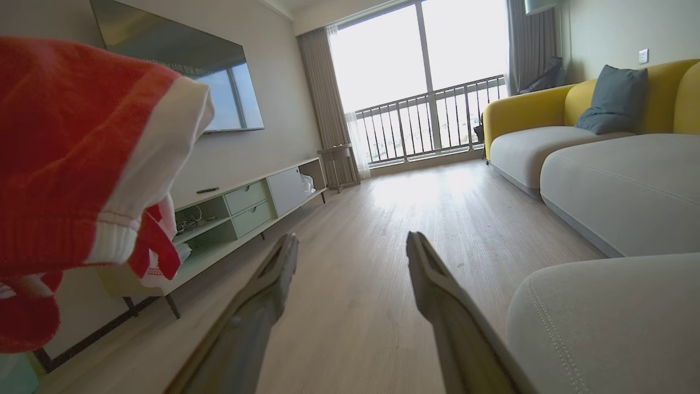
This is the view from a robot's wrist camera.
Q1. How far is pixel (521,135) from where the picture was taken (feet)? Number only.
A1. 5.9

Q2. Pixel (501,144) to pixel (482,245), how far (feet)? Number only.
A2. 3.6

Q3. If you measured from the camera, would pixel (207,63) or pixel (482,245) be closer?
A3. pixel (482,245)

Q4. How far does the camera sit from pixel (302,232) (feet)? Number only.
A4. 6.4

